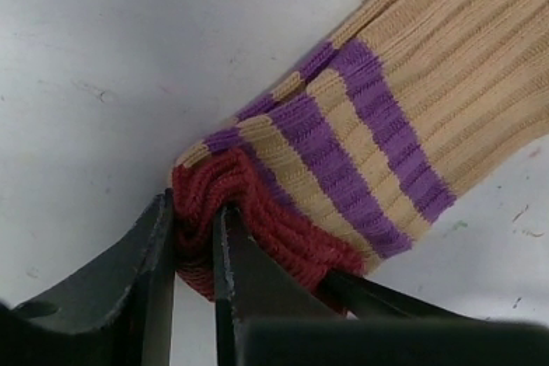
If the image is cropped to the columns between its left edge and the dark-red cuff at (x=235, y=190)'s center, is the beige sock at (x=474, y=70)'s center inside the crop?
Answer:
no
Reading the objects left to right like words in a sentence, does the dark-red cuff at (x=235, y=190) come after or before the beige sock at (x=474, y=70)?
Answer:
before
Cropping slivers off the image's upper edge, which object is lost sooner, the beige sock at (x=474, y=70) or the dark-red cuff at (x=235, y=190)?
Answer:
the beige sock
